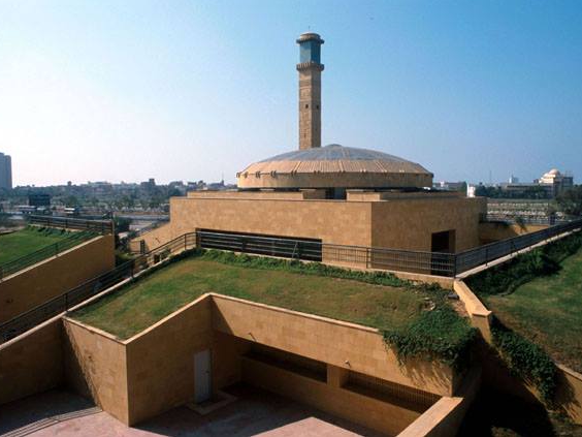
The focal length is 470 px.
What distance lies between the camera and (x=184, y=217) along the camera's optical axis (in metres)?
23.0

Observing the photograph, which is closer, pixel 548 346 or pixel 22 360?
pixel 548 346

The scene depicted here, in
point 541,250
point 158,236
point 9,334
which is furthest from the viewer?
point 158,236

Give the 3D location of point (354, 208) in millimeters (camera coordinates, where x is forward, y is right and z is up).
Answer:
(16910, 2291, 373)

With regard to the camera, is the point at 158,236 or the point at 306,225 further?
the point at 158,236

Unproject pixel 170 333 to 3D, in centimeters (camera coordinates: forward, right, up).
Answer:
(1319, -335, -319)

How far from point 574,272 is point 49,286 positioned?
20703mm

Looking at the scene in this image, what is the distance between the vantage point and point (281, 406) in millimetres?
13653

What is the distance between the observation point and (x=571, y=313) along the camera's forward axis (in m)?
12.3

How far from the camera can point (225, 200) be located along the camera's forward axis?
68.8ft

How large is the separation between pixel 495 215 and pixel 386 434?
858 inches

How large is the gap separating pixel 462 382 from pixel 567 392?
6.56 feet

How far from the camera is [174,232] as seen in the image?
23.8 m

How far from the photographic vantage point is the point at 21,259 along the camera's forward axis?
67.6 feet

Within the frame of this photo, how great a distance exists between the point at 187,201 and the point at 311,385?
12.1 meters

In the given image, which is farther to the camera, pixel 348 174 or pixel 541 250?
pixel 348 174

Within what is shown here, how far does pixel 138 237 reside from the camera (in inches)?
1076

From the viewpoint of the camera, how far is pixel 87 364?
13.9 m

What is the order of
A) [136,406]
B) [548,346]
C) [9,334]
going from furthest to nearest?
[9,334], [136,406], [548,346]

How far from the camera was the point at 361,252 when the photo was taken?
16379 mm

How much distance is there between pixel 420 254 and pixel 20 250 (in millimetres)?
19274

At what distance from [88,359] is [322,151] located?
48.5 feet

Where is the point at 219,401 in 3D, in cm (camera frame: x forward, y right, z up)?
(1404, -213, -543)
